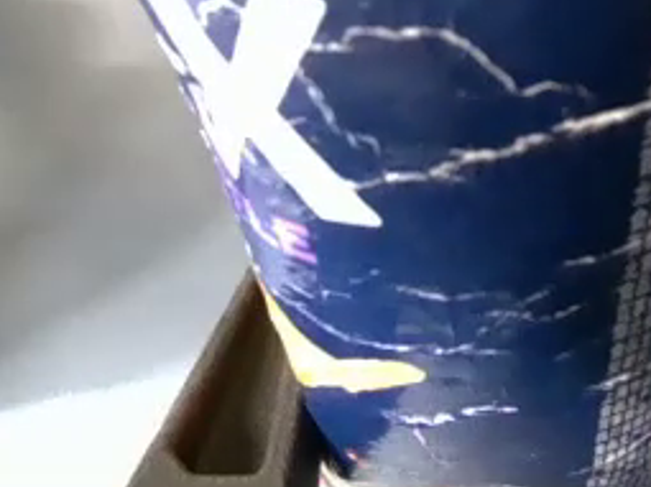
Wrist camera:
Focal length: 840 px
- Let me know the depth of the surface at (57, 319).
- 24.1 centimeters
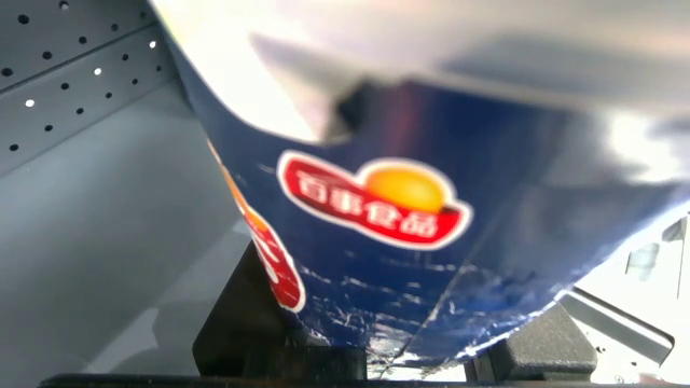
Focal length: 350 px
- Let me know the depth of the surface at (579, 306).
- 43.8 centimeters
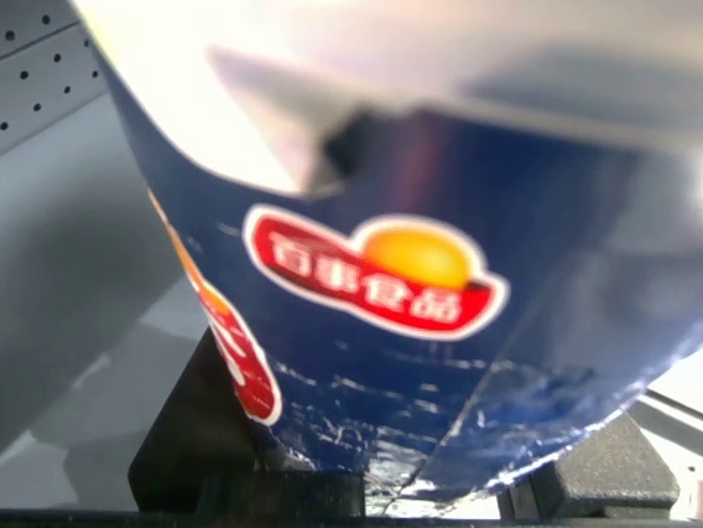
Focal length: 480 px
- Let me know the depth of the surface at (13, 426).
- 19.2 centimeters
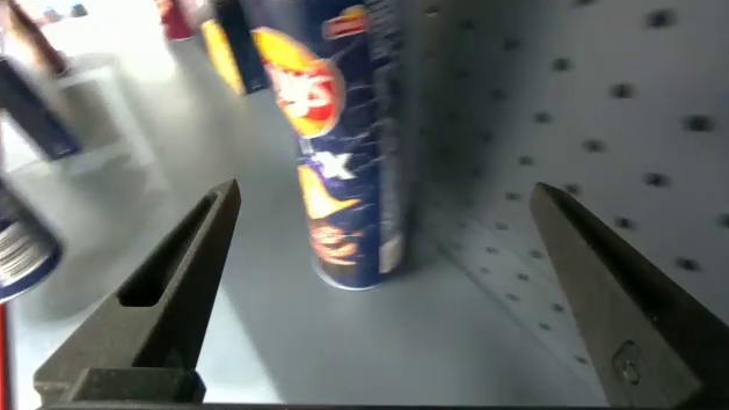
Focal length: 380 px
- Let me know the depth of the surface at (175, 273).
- 8.3 centimeters
